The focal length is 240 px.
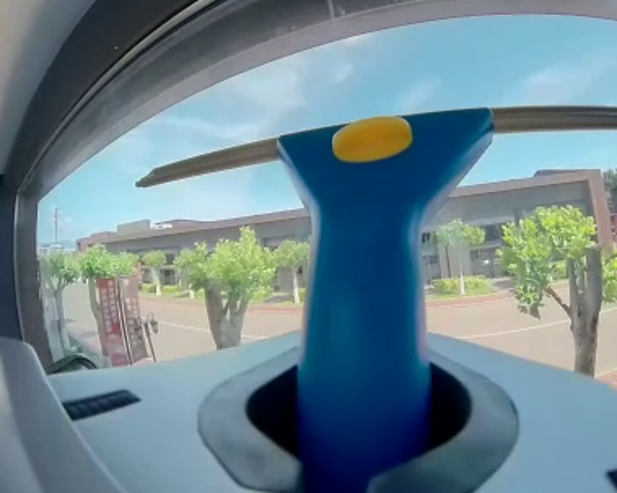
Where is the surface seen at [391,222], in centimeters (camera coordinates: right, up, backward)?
(2.7, 0.8, -7.8)

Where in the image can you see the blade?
(568, 121)

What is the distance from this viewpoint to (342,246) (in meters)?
0.079

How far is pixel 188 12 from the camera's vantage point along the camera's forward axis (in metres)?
0.191

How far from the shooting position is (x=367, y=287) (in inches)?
2.84

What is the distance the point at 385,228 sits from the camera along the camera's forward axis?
0.255 feet

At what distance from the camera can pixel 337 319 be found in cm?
7.2

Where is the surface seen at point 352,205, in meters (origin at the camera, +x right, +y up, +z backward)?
(0.015, 0.014, -0.085)

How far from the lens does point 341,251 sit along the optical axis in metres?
0.079

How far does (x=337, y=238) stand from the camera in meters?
0.081

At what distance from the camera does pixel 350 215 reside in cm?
8.3
